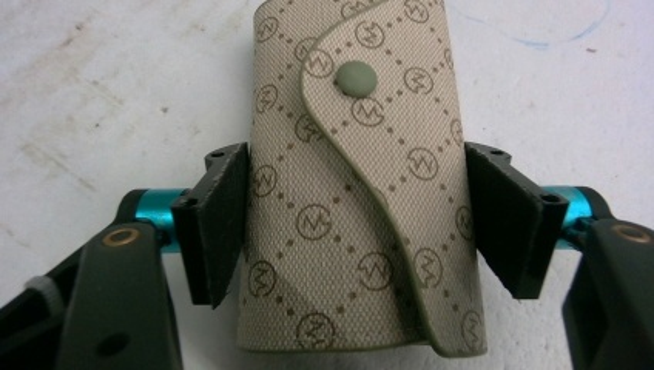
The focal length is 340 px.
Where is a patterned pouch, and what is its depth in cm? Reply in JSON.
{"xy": [363, 193], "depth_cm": 7.7}
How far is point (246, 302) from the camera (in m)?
0.078
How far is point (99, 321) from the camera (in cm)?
4.8
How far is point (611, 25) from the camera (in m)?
0.138
